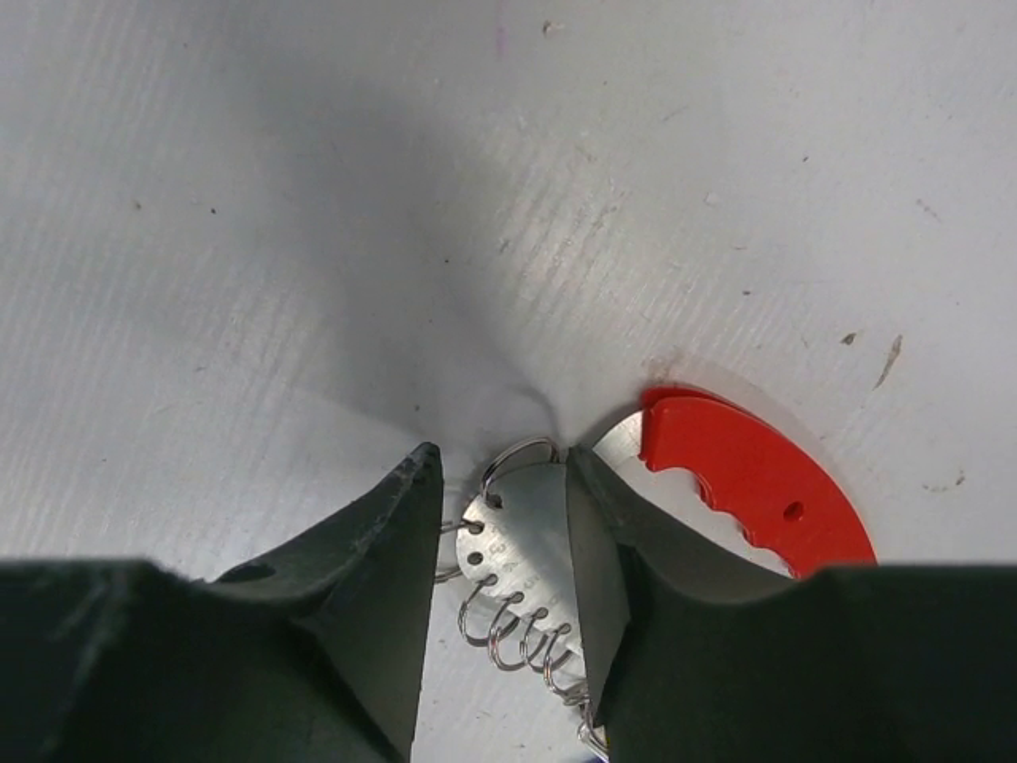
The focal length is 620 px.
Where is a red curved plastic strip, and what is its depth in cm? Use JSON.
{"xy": [757, 477], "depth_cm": 17.2}
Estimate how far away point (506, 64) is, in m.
0.124
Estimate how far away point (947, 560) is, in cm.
20.7
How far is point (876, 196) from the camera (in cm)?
15.1
